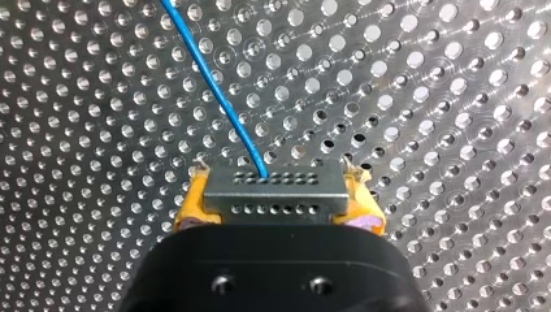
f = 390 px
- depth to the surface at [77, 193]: 31.9 cm
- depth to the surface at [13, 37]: 28.0 cm
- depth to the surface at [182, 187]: 29.2 cm
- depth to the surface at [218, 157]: 27.5 cm
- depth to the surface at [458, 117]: 22.6 cm
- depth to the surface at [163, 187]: 29.7 cm
